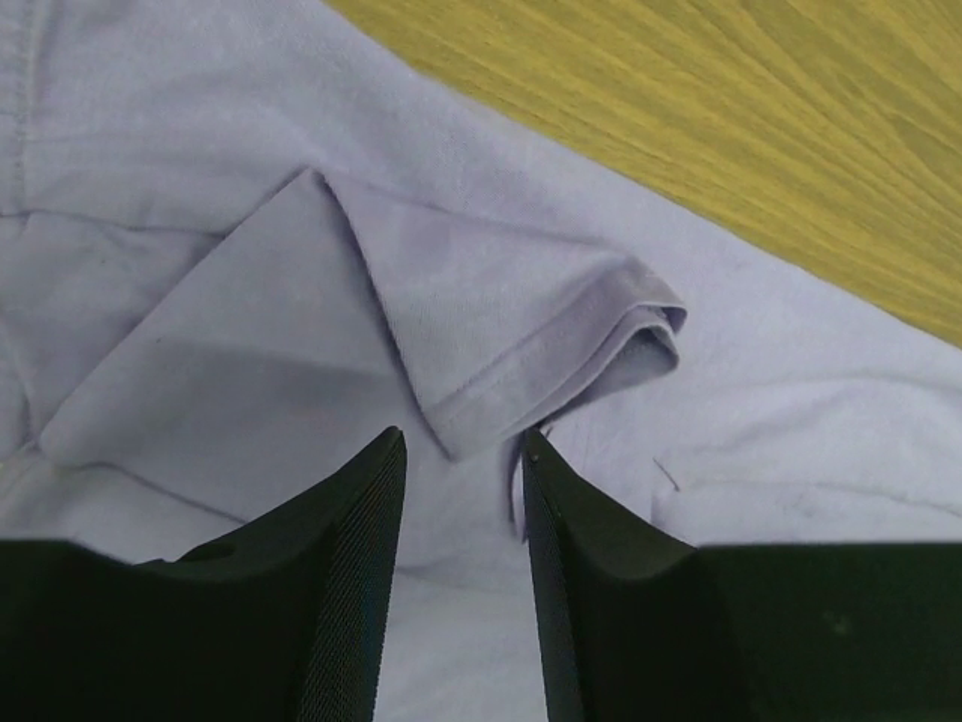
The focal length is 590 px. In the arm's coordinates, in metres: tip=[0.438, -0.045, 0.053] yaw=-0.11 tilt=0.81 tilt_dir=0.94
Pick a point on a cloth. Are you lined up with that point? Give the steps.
Cloth: pixel (278, 248)
Where the gripper would land if it went straight down: (412, 401)
Error right in the image ≈ -0.036 m
Error up in the image ≈ 0.046 m
Image right, in the arm's axes = (cos(yaw), sin(yaw)) = (cos(-0.11), sin(-0.11)) = (0.994, -0.110)
Image up, in the arm's axes = (-sin(yaw), cos(yaw)) = (0.110, 0.994)
Move = error right × image right + error up × image up = -0.036 × (0.994, -0.110) + 0.046 × (0.110, 0.994) = (-0.031, 0.050) m
Goal = tip + move = (0.438, -0.045) + (-0.031, 0.050) = (0.407, 0.005) m
Distance to move = √((-0.031)² + 0.050²) = 0.059 m
Lined up (within 0.02 m)? 0.059 ≥ 0.02, so no
